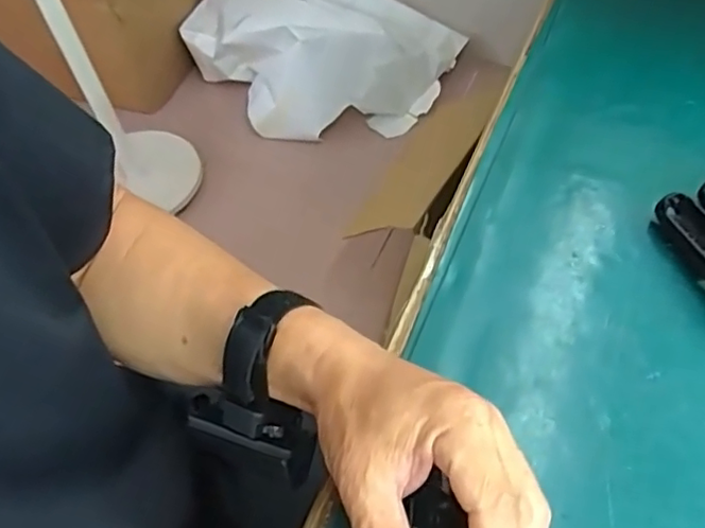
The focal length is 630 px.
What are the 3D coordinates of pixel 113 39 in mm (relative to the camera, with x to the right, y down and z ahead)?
(-555, -522, 1483)

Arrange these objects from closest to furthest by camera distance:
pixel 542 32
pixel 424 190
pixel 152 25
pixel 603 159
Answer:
1. pixel 603 159
2. pixel 542 32
3. pixel 424 190
4. pixel 152 25

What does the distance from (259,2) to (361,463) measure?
59.56 inches

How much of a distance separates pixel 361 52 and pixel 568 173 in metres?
1.121

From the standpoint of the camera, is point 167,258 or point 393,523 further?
point 167,258

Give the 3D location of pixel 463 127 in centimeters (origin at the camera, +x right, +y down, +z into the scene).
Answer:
(25.8, -31.7, 144.8)

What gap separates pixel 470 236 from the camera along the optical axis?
42.1cm

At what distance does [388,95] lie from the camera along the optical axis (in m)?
1.540

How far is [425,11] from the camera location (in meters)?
1.671

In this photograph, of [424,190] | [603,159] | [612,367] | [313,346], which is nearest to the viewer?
[313,346]

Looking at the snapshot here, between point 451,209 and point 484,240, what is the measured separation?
0.111 ft

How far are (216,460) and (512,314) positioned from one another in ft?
0.860

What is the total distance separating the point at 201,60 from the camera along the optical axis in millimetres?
1621

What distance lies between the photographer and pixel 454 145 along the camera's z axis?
146.5 cm

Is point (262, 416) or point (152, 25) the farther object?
point (152, 25)

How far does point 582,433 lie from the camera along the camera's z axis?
1.131ft

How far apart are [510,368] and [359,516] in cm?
14.1

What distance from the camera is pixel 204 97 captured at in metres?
1.696

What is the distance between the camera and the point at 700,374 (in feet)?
1.192

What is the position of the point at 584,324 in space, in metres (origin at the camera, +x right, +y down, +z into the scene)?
(0.143, 0.038, 0.382)

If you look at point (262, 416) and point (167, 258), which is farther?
point (167, 258)

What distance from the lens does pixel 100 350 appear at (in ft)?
1.148

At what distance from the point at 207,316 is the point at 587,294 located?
23.5 centimetres
